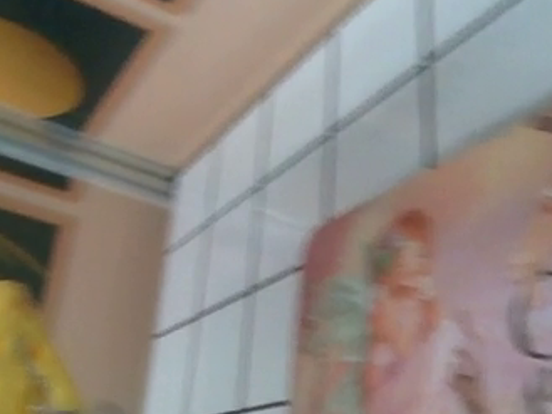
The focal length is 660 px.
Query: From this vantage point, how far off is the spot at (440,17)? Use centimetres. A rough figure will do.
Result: ~45 centimetres
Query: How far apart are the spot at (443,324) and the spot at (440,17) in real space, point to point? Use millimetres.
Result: ~269 millimetres
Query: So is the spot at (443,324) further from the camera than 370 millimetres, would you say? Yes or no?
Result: no
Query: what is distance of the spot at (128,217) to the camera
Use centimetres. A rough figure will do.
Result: ~83 centimetres
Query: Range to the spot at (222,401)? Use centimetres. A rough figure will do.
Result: ~53 centimetres
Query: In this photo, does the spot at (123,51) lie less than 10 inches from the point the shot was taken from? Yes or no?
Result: no
